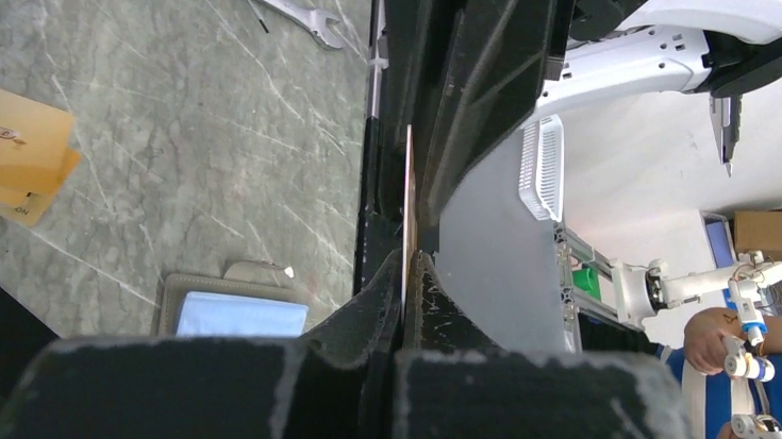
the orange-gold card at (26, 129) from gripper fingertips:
253 mm
